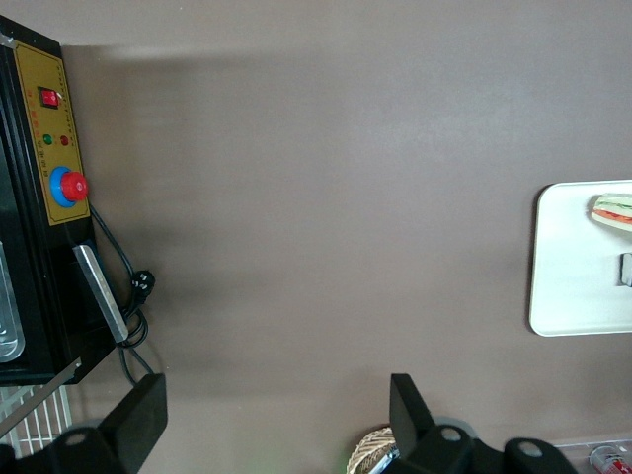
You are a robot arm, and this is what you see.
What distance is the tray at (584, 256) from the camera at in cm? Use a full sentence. The camera's distance to the tray at (584, 256) comes out to 62.5 centimeters.
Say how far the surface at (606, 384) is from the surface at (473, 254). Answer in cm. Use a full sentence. The distance from the surface at (606, 384) to the surface at (473, 254) is 35.2 centimeters.
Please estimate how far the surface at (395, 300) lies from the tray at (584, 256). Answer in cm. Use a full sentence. The distance separating the surface at (395, 300) and the tray at (584, 256) is roughly 31.7 centimeters.
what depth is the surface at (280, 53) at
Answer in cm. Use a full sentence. The surface at (280, 53) appears at a camera distance of 55.8 centimeters.
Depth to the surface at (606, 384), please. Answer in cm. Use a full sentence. Measured from the camera, the surface at (606, 384) is 67.6 centimeters away.
